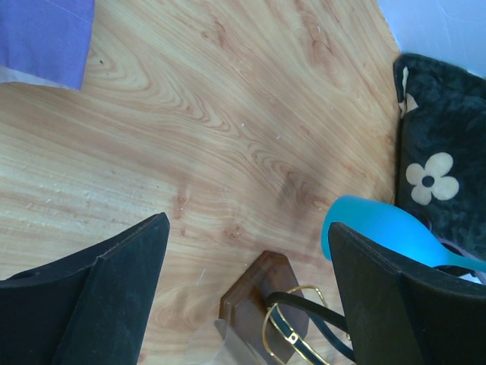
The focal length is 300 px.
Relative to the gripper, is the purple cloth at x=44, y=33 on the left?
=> yes
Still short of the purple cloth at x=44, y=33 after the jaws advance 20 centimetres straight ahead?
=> no
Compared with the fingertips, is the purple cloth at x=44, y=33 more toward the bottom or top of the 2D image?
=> top
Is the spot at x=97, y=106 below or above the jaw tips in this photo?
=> above
